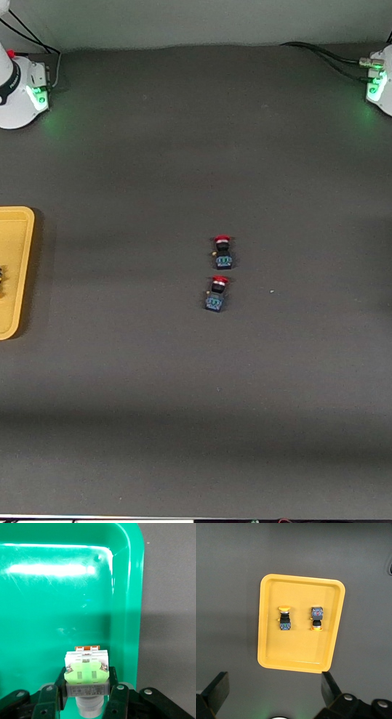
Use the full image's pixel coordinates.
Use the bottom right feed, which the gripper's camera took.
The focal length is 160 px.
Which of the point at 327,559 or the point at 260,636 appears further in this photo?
the point at 260,636

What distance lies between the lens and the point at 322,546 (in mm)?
493

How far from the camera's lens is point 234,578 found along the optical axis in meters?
0.515

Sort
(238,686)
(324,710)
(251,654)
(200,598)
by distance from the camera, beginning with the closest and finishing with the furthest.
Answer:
(324,710) < (200,598) < (251,654) < (238,686)

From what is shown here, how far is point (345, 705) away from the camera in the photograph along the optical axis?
0.098 meters

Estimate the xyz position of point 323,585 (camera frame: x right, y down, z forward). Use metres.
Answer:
(0.094, -0.116, 0.525)

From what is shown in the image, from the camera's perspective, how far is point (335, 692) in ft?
0.380

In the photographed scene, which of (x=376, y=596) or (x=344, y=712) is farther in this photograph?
(x=376, y=596)

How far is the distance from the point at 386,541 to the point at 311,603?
288 millimetres

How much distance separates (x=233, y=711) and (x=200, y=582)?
0.560m

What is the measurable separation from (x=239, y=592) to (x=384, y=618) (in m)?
0.504

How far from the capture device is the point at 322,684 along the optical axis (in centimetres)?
14.5

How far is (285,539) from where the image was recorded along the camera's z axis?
1.591 feet

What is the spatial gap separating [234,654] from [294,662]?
231mm

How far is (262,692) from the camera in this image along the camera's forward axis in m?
0.645

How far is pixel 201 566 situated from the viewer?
19.73 inches

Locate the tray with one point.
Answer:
(268, 645)

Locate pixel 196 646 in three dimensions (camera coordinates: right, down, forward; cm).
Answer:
(-37.7, 9.7, 58.2)
